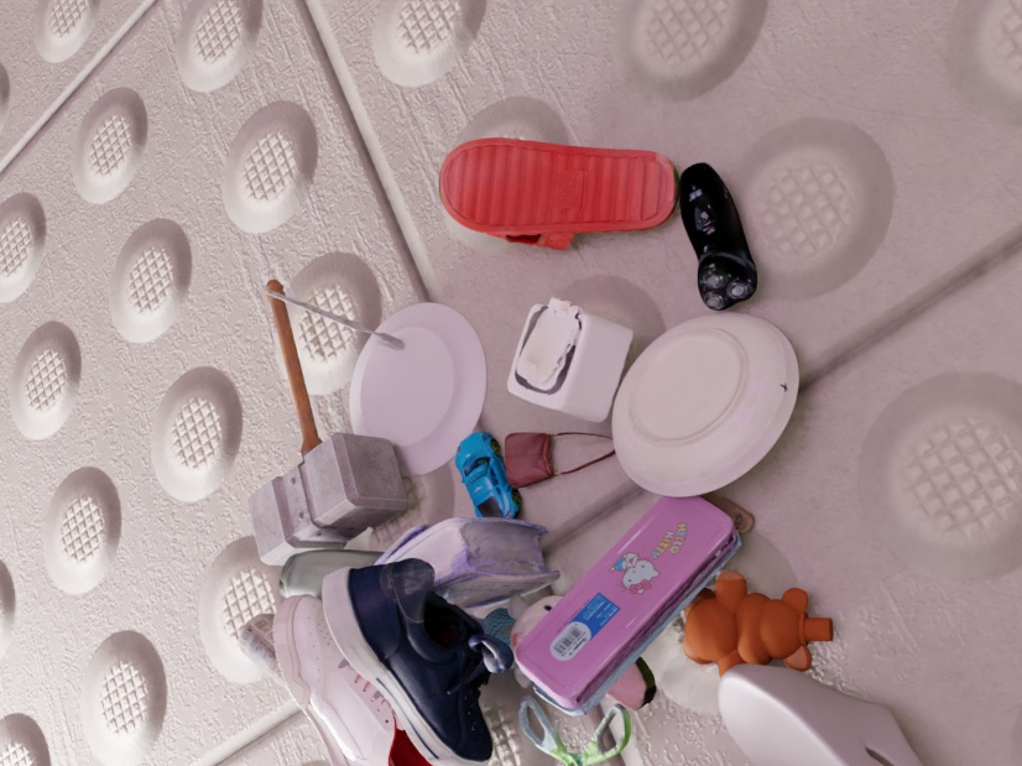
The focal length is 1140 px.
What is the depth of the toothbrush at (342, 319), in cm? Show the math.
Opposite edges: (268, 290), (404, 346)
Actual size parallel to the image plane ≈ 14.9 cm
Apparent size = √((404 - 268)² + (346 - 290)²) = 147 px
Depth = focal length × actual size / apparent size = 1140 × 14.9 / 147 = 115.6 cm
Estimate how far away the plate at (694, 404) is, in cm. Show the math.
Opposite edges: (613, 404), (795, 404)
Actual size parallel to the image plane ≈ 15.8 cm
Apparent size = 795 - 613 = 182 px
Depth = focal length × actual size / apparent size = 1140 × 15.8 / 182 = 99.0 cm
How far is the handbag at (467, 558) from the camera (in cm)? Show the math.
Opposite edges: (379, 564), (531, 523)
Actual size parallel to the image plane ≈ 14.6 cm
Apparent size = √((531 - 379)² + (564 - 523)²) = 157 px
Depth = focal length × actual size / apparent size = 1140 × 14.6 / 157 = 106.0 cm
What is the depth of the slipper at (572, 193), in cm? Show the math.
Opposite edges: (439, 185), (675, 207)
Actual size parallel to the image plane ≈ 23.3 cm
Apparent size = √((675 - 439)² + (207 - 185)²) = 237 px
Depth = focal length × actual size / apparent size = 1140 × 23.3 / 237 = 112.1 cm
